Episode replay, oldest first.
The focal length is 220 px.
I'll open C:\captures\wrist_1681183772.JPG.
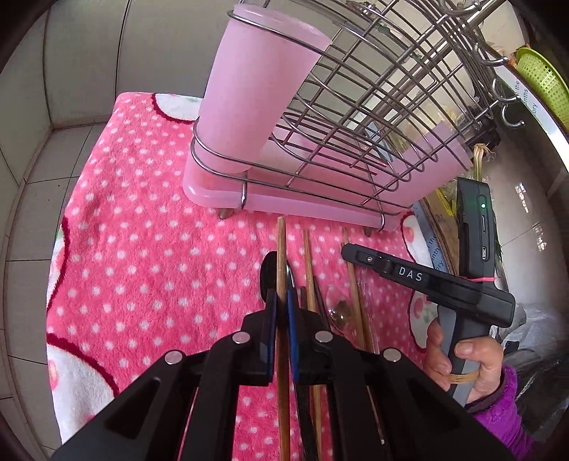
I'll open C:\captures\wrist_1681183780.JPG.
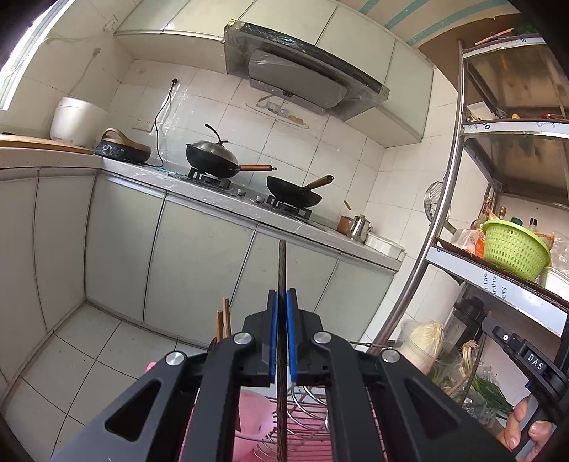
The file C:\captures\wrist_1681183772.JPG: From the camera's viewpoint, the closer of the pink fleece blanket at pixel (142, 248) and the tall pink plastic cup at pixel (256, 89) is the tall pink plastic cup.
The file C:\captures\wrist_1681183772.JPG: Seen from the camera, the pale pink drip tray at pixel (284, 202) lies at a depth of 192 mm.
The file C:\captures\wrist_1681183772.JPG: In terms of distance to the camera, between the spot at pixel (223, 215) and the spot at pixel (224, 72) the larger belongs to the spot at pixel (223, 215).
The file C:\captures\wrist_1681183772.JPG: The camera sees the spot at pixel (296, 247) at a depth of 220 mm.
